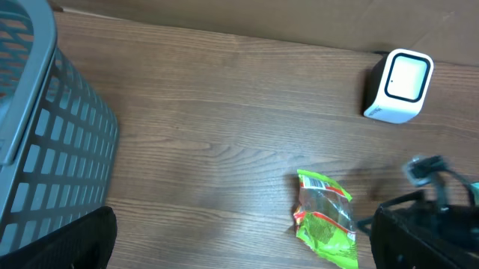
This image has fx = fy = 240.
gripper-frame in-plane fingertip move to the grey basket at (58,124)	Left 21 centimeters / down 4 centimeters.
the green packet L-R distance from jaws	Right 14 centimeters.
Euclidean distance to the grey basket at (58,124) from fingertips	28 centimeters.
